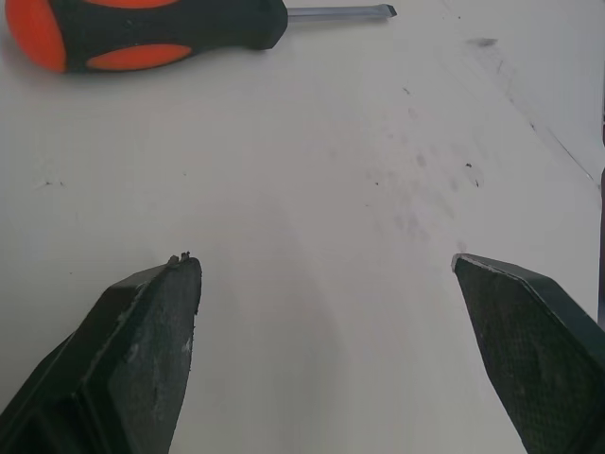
1. Which is nearer in depth, the bare table at (331, 161) or the spot at pixel (155, 273)?
the spot at pixel (155, 273)
2. What's the depth to the spot at pixel (28, 179)? I need it in millimetres.
around 101 mm
3. For this image, determine the depth of the spot at pixel (482, 338). I need it in millimetres.
around 85 mm
4. how far away is the spot at pixel (474, 150) from the camera in this shot
I need it in millimetres.
around 215 mm
5. Tell me if the spot at pixel (310, 296) is beyond 90 mm from the camera.
yes
6. Let me know the depth of the spot at pixel (96, 80). I need it in millimetres.
around 117 mm
7. What depth would a depth sensor at the camera report for the spot at pixel (428, 245)? I need it in millimetres.
around 168 mm
